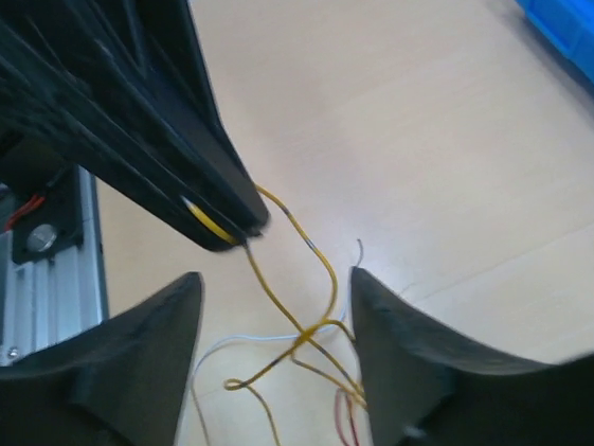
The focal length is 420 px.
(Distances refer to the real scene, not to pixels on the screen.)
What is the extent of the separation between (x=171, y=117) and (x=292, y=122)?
0.328 m

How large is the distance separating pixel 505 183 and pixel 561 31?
13.7cm

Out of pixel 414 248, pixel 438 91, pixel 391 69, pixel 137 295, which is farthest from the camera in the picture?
pixel 391 69

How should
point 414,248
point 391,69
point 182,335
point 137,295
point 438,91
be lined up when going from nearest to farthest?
1. point 182,335
2. point 414,248
3. point 137,295
4. point 438,91
5. point 391,69

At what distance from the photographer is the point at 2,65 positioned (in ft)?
0.231

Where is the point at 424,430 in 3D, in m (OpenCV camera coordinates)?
(0.021, 0.034, 0.067)

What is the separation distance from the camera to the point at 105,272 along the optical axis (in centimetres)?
36.0

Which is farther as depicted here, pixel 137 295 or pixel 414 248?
pixel 137 295

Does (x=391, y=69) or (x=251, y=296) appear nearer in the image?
(x=251, y=296)

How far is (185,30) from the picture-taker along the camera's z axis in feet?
0.358

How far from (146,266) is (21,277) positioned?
0.128m

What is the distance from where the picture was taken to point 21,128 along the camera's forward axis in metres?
0.076

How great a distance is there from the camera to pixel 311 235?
33.2cm

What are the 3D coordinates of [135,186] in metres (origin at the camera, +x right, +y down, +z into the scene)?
(-0.033, -0.007, 0.085)

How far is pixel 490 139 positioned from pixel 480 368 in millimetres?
321

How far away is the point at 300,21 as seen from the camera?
0.484m

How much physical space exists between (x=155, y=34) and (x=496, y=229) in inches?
10.54

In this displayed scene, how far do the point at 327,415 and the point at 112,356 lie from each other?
21.7 cm

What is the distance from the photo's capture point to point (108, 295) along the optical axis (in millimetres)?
347

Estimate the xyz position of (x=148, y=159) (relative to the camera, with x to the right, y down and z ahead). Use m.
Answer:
(-0.029, -0.013, 0.082)

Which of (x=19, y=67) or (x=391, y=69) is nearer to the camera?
(x=19, y=67)

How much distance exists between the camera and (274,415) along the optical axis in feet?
0.879

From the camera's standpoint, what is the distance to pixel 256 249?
337 mm
